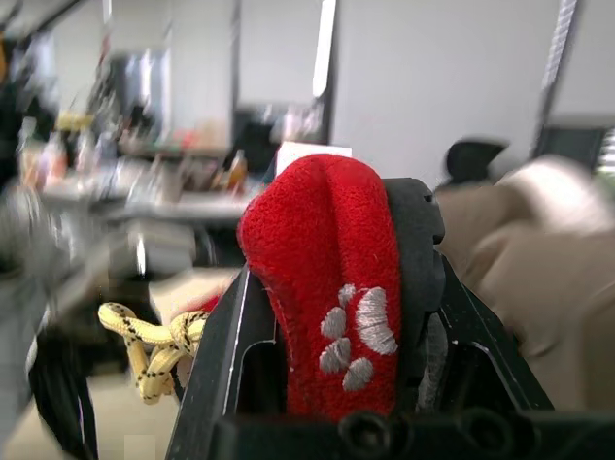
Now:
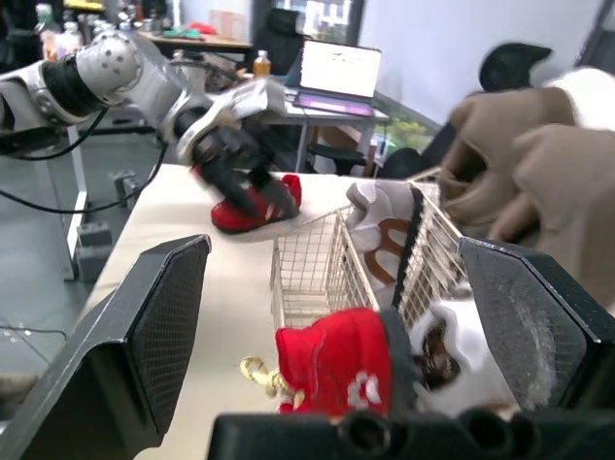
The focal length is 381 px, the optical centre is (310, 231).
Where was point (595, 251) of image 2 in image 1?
[598, 380]
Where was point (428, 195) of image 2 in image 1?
hidden
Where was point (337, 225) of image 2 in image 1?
hidden
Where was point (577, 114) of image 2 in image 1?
[542, 208]
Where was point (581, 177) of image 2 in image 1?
[561, 285]
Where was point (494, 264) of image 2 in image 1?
on the gripper
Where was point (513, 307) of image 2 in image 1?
on the gripper
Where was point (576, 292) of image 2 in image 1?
on the gripper
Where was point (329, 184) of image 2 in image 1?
hidden
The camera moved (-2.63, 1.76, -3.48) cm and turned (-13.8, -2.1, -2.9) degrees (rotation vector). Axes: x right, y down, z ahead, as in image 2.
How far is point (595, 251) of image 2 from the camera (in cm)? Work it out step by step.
Same point in image 1: (598, 380)
Lens distortion: too large to triangulate
Depth by eye ~ 18.3 cm
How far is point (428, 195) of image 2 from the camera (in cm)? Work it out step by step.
Same point in image 1: hidden, so can't triangulate
Depth by eye ~ 36.3 cm
